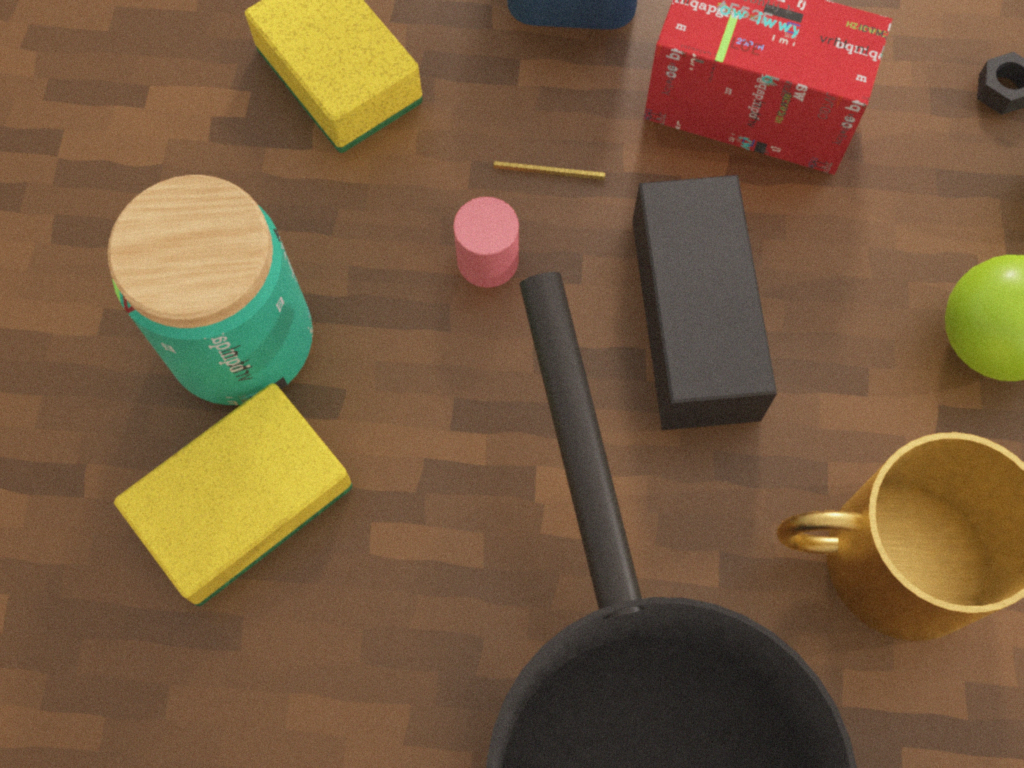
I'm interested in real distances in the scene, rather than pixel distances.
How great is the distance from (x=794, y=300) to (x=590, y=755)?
295 mm

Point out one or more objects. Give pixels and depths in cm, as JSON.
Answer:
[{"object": "nut", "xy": [998, 92], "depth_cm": 77.6}, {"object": "sponge", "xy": [337, 64], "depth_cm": 75.8}]

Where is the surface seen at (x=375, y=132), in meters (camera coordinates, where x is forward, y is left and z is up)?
(0.787, 0.087, 0.161)

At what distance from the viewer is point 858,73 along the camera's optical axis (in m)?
0.71

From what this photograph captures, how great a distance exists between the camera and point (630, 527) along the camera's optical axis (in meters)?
0.70

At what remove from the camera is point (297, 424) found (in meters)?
0.69

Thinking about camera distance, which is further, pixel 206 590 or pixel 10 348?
pixel 10 348

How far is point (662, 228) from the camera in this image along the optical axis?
2.318 feet

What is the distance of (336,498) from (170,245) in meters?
0.17

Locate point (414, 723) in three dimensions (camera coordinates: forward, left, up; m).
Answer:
(0.661, 0.052, -0.182)

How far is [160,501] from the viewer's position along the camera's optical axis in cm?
67.4

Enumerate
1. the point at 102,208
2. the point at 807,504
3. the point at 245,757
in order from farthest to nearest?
the point at 102,208
the point at 807,504
the point at 245,757

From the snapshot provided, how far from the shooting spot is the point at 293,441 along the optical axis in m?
0.69

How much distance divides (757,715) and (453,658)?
16.6 cm

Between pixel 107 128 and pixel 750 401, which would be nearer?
pixel 750 401

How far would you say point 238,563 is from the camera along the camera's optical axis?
26.38 inches

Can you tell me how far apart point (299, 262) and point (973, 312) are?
0.40 meters

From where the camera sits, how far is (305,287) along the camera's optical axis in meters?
0.75
